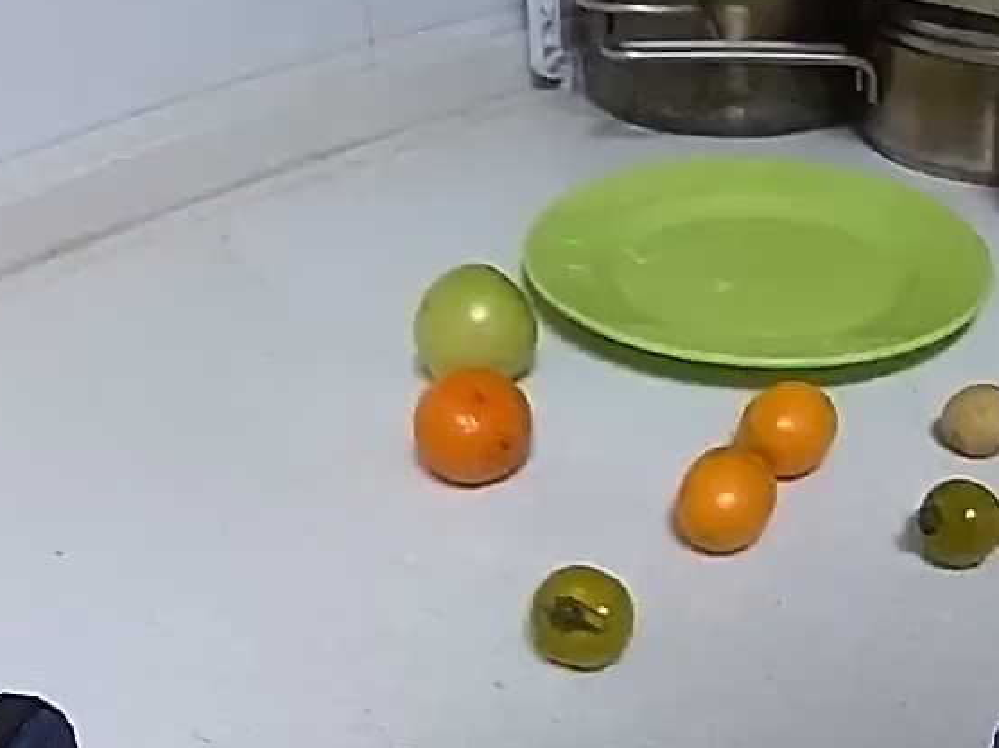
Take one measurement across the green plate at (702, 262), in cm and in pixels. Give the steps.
True size ≈ 21.7 cm
Opposite edges: (524, 250), (991, 277)
Size in pixels = sqrt((991 - 524)^2 + (277 - 250)^2) = 468 px
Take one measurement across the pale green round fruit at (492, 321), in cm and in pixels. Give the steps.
True size ≈ 4.8 cm
Opposite edges: (415, 318), (537, 323)
Size in pixels = sqrt((537 - 415)^2 + (323 - 318)^2) = 122 px
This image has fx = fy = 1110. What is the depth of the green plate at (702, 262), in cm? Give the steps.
Distance = focal length * true size / size in pixels = 1110 * 21.7 / 468 = 51.5 cm
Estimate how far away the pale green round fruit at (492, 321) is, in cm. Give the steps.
Distance = focal length * true size / size in pixels = 1110 * 4.8 / 122 = 43.7 cm
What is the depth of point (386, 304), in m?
0.519
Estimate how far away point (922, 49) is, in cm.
58.8
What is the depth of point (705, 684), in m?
0.305
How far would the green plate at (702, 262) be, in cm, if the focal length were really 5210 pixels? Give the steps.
Distance = focal length * true size / size in pixels = 5210 * 21.7 / 468 = 241.6 cm
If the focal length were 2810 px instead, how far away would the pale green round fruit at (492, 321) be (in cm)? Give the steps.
Distance = focal length * true size / size in pixels = 2810 * 4.8 / 122 = 110.6 cm
